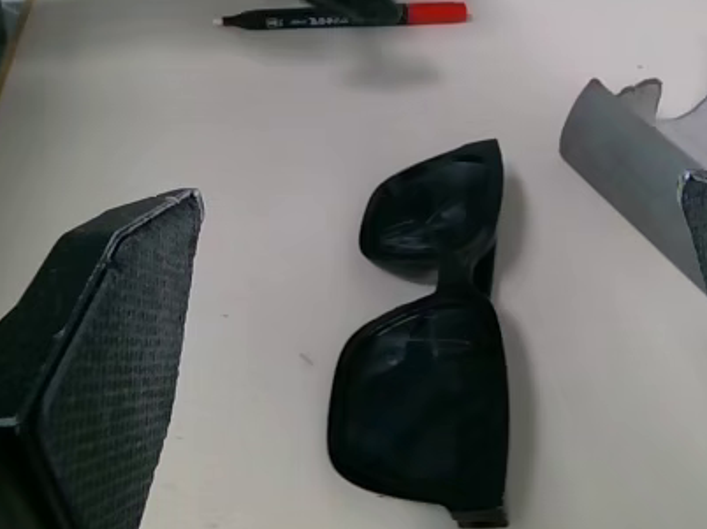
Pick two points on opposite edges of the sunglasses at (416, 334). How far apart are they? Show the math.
Real span ~ 4.4 cm
Opposite edges: (352, 334), (500, 334)
Span in pixels = 500 - 352 = 148 px
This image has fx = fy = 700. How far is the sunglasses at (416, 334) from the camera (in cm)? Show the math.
Distance from the camera = focal length * real span / span in pixels = 700 * 4.4 / 148 = 20.8 cm
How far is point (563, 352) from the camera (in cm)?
21.7
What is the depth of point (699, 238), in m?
0.10
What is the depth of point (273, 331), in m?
0.22
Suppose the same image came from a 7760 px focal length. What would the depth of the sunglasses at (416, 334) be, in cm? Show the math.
Distance from the camera = focal length * real span / span in pixels = 7760 * 4.4 / 148 = 230.7 cm
